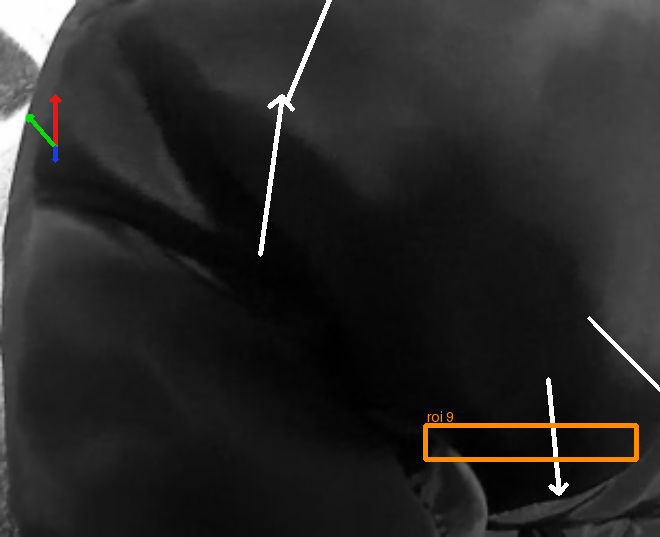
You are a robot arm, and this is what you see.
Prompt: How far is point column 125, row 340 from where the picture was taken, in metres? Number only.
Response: 0.058

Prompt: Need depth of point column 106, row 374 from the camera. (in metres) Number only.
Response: 0.057

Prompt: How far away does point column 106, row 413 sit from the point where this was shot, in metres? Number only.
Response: 0.056

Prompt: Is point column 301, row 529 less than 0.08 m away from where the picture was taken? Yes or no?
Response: Yes

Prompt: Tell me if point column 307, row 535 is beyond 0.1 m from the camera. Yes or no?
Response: No

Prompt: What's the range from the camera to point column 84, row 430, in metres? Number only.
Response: 0.056

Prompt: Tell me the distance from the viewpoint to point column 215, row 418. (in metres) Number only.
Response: 0.057

